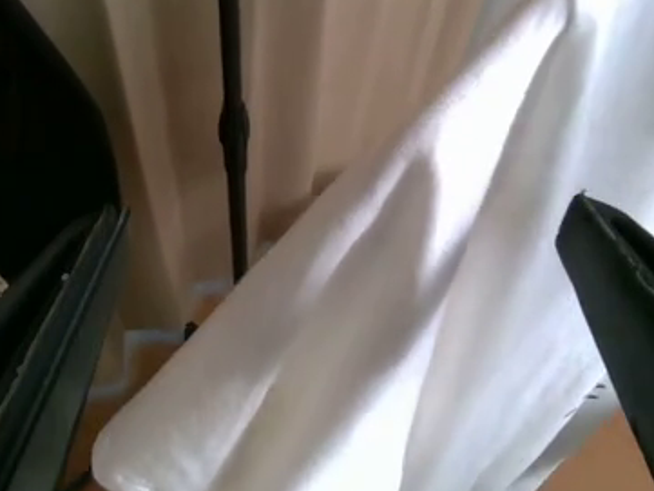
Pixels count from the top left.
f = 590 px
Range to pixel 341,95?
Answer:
117.4 cm
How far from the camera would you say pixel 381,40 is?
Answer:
114.4 cm
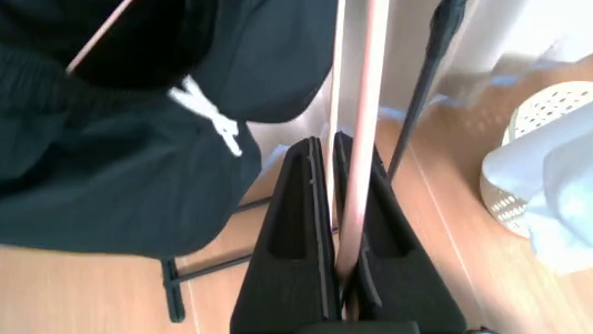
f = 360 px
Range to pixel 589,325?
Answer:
94.7 cm
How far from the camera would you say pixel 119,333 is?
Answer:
106.3 cm
